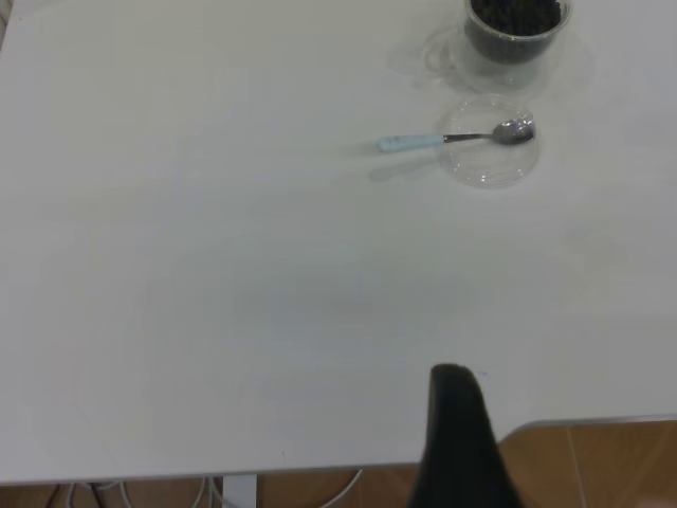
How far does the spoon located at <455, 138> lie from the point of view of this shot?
55.3 centimetres
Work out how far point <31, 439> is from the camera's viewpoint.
45.1 centimetres
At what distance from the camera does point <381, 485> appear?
111.9 centimetres
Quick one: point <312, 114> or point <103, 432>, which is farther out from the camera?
Point <312, 114>
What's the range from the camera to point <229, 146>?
55.4 centimetres
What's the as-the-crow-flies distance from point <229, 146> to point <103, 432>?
24.9 centimetres
